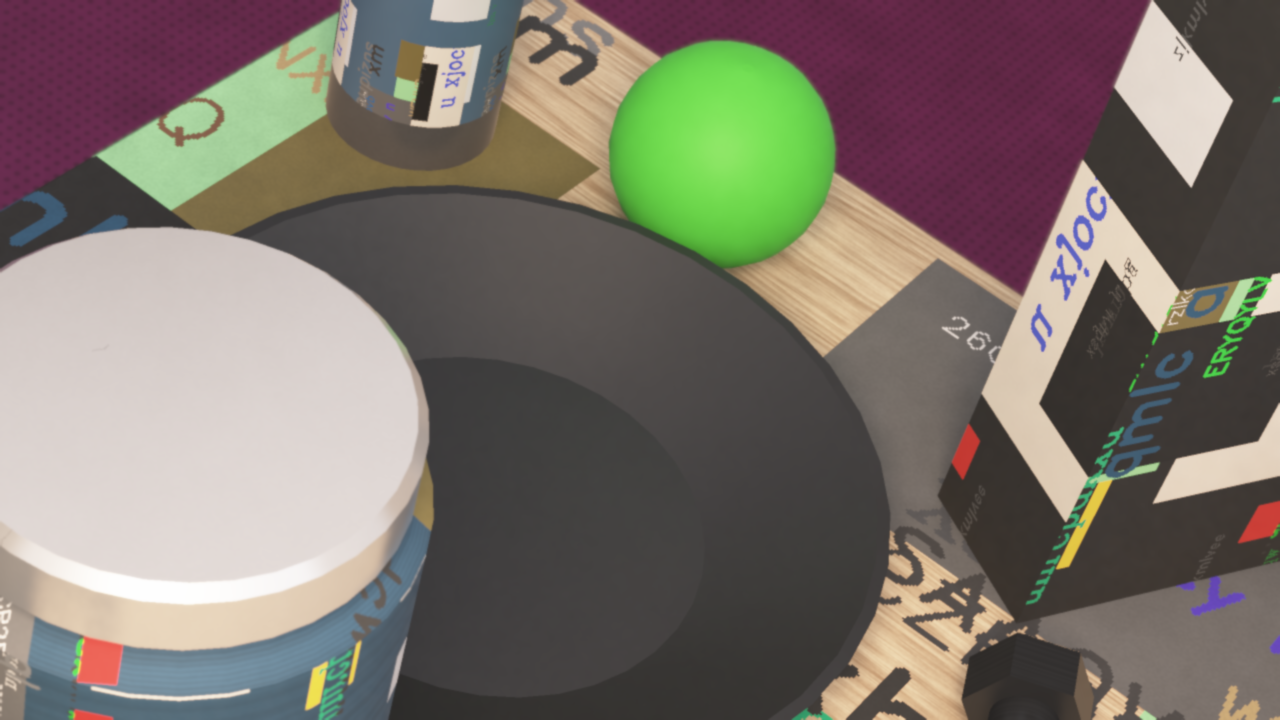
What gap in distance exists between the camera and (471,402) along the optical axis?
61.8 cm

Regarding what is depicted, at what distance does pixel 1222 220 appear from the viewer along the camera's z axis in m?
0.52

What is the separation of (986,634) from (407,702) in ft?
0.46

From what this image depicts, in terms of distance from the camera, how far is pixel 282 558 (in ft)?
1.26

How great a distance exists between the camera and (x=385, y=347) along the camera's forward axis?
1.370ft

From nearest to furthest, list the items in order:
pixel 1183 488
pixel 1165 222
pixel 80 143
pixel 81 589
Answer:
pixel 81 589 < pixel 1165 222 < pixel 1183 488 < pixel 80 143

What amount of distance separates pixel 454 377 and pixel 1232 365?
18.0 centimetres

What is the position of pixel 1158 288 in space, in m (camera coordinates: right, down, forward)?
(0.106, -0.015, 0.540)

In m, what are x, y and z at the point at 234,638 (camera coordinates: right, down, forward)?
(-0.059, 0.041, 0.386)

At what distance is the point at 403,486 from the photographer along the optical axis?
1.310 feet

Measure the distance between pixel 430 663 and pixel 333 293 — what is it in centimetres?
15.9

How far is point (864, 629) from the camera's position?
1.864 feet

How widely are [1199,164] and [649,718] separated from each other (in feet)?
0.53

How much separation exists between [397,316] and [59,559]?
0.834 feet

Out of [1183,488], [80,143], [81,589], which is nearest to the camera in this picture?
[81,589]

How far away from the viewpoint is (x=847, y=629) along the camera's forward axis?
568 mm

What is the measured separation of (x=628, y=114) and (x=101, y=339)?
260 mm

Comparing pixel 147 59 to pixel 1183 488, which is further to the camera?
pixel 147 59

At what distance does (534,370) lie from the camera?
63.0cm

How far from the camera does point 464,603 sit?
0.58 m

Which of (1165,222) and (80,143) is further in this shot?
(80,143)

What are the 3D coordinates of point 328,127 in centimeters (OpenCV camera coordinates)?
(-8.0, -6.0, 68.1)

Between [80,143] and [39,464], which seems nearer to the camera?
[39,464]
